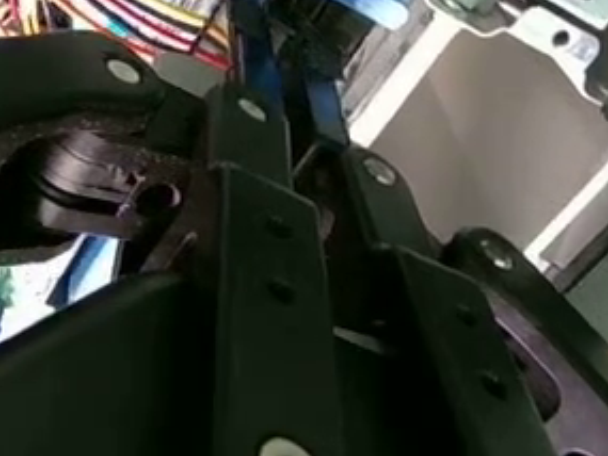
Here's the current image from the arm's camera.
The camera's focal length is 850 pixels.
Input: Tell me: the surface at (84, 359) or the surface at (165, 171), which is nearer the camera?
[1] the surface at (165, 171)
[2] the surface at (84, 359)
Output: 2
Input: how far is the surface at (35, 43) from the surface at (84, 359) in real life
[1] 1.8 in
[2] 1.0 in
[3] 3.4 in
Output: 1
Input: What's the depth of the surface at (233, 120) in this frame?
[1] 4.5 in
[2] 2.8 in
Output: 1
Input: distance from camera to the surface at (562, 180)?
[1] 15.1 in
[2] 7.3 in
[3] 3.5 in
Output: 2
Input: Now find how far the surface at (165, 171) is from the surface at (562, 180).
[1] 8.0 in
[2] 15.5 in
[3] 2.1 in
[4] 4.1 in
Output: 4
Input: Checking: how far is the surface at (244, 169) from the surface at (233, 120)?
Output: 0.6 in
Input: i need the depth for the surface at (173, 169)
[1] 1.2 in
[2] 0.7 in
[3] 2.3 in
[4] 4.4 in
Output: 4
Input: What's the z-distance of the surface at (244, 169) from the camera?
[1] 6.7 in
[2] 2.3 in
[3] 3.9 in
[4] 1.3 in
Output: 3
